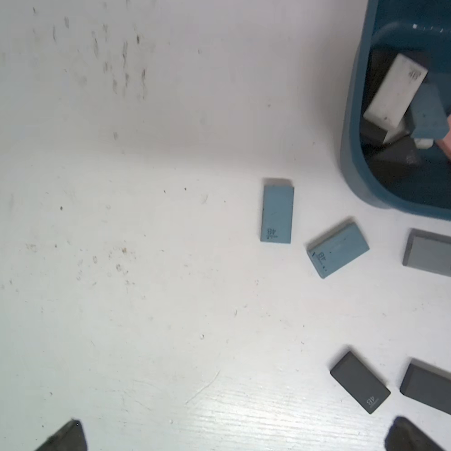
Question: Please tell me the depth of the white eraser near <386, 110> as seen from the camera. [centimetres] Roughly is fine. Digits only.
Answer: 22

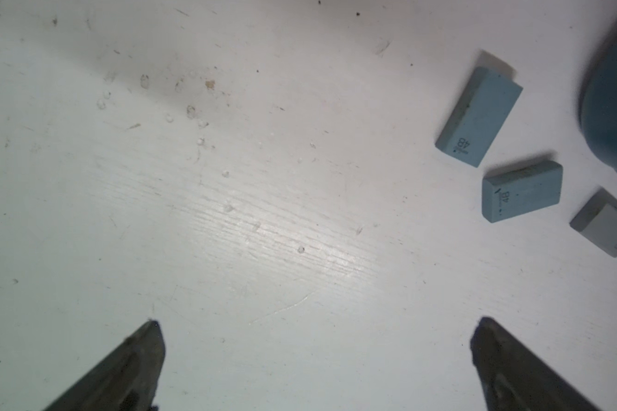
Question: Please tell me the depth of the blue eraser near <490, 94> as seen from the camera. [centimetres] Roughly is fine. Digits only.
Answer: 16

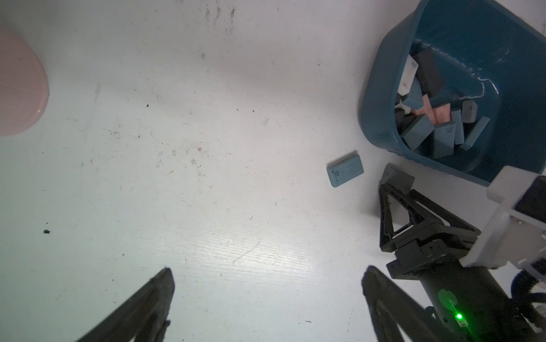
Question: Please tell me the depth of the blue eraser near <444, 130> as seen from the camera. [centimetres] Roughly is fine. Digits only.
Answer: 25

